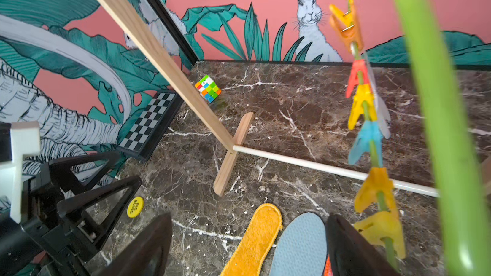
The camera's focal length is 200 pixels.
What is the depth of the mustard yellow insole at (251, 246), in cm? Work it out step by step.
Physical size ≈ 5.3 cm
Edge pixels: (241, 241), (266, 255)
Size in pixels = √((266 - 241)² + (255 - 241)²) = 29 px
Depth = focal length × physical size / size in pixels = 200 × 5.3 / 29 = 36.6 cm
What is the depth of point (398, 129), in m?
0.415
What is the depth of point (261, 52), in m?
0.712
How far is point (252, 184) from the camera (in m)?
0.465
